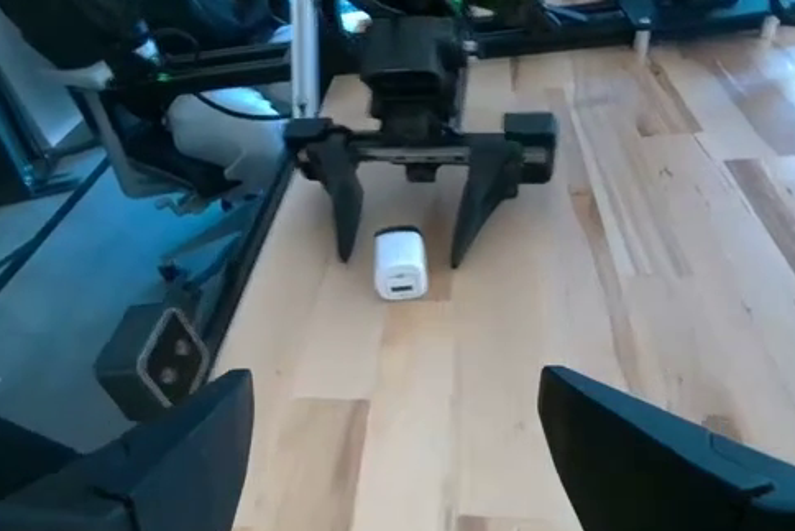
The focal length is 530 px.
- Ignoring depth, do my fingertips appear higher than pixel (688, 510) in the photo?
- yes
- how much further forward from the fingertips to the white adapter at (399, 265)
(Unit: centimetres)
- 19.2 centimetres
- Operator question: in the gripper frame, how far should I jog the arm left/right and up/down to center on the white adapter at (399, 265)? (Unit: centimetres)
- right: 1.3 centimetres; down: 3.4 centimetres
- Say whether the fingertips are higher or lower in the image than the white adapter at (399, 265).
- lower
